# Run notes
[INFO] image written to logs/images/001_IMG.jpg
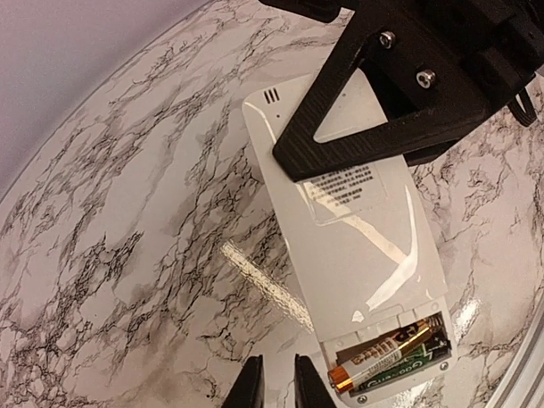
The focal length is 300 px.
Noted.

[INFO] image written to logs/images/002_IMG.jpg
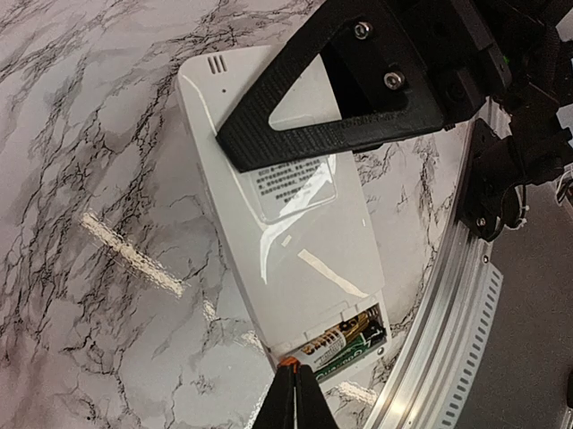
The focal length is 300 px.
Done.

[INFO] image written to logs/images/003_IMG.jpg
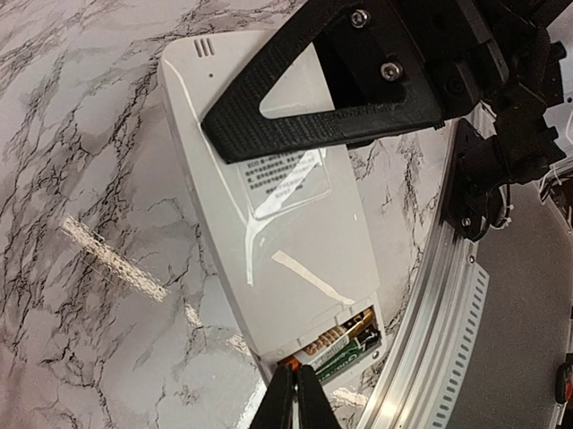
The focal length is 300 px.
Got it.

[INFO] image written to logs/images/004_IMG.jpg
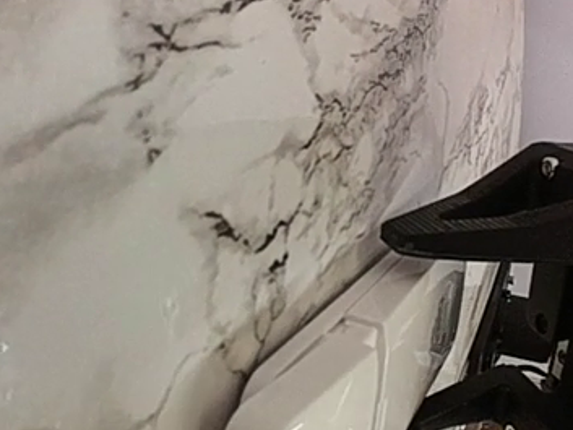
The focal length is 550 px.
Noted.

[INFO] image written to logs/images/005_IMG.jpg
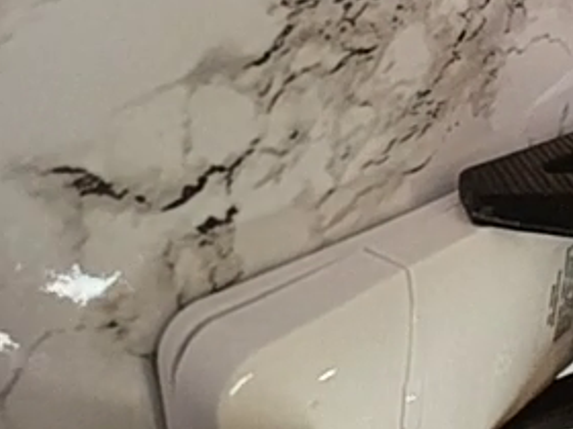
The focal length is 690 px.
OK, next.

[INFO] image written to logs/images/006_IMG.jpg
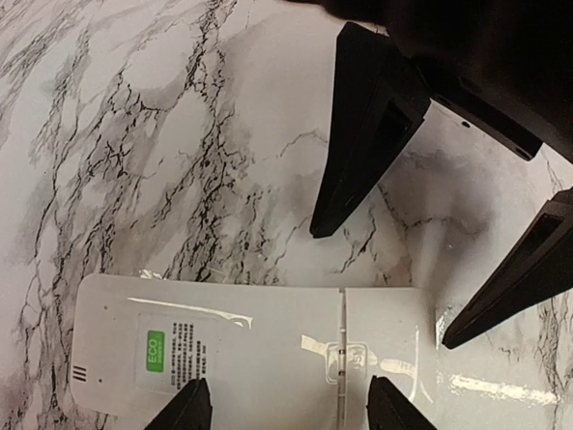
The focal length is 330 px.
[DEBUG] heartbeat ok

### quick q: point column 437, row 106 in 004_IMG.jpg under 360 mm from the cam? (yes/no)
yes

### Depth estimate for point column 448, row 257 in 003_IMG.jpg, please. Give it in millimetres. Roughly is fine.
317 mm

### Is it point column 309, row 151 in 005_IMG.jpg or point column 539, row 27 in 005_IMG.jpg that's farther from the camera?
point column 539, row 27 in 005_IMG.jpg

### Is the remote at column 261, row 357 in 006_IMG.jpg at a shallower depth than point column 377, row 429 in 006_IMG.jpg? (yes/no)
no

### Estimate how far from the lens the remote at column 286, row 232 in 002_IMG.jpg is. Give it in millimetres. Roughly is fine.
99 mm

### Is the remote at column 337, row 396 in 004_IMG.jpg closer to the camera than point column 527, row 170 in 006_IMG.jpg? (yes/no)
yes

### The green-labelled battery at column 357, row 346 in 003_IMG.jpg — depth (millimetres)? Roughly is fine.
109 mm

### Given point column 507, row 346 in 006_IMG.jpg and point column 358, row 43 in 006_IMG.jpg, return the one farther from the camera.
point column 507, row 346 in 006_IMG.jpg

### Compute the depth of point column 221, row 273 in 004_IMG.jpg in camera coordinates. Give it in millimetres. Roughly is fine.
85 mm

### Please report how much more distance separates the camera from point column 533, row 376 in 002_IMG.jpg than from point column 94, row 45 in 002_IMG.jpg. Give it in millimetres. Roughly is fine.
77 mm

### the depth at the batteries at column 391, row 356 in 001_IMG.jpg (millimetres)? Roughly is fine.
96 mm

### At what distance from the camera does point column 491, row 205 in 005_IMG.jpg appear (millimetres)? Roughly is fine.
115 mm

